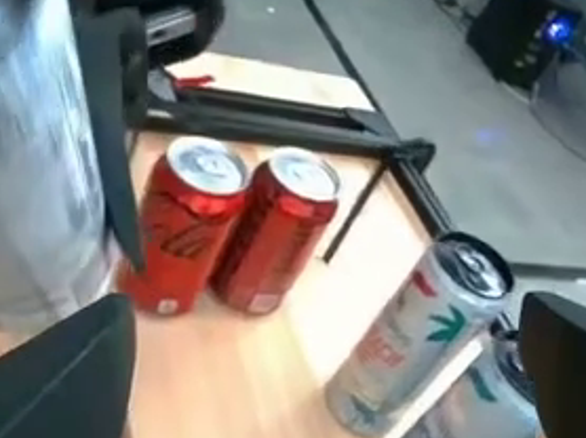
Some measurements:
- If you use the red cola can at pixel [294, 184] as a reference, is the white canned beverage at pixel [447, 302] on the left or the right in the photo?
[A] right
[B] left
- A
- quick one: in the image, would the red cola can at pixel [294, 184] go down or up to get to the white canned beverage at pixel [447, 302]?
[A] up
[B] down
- B
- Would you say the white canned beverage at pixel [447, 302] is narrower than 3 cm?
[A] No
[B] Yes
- A
